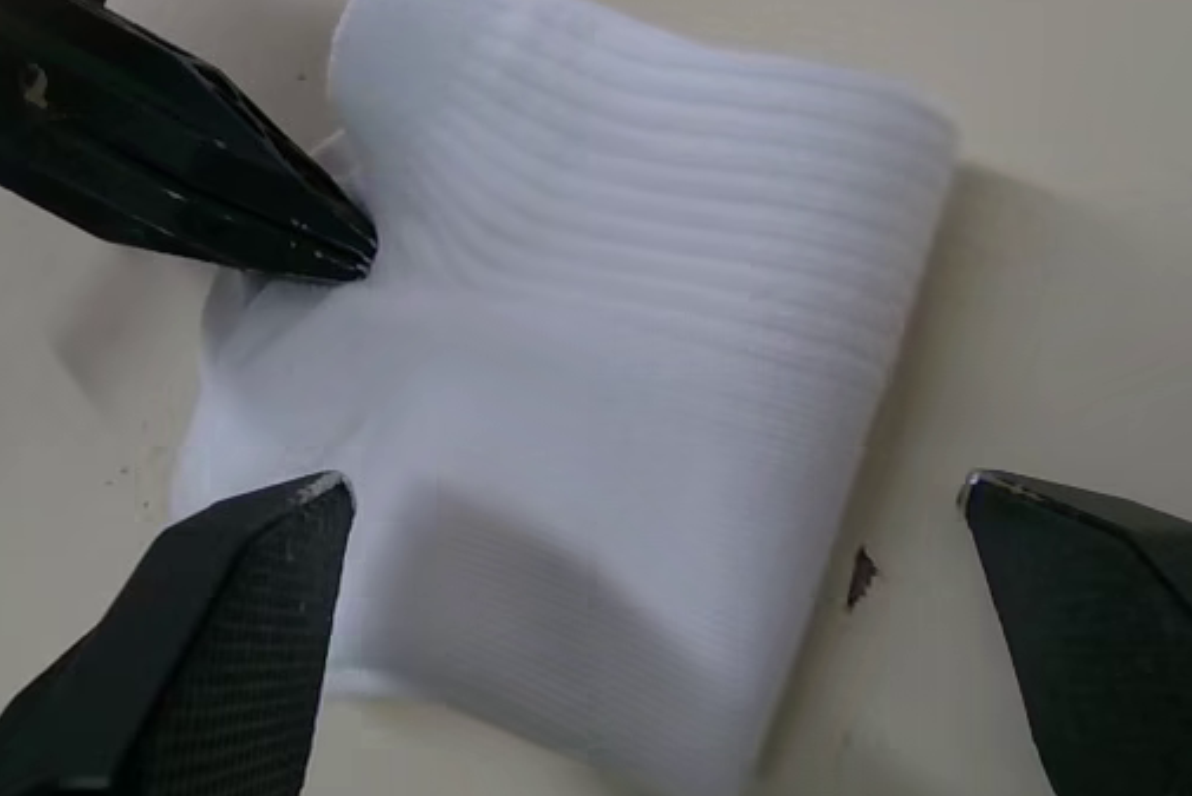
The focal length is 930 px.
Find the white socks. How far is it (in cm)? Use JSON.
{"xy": [612, 480], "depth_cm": 10.9}
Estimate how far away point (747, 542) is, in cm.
10.2
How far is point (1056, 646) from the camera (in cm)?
8.3
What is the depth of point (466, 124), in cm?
14.1
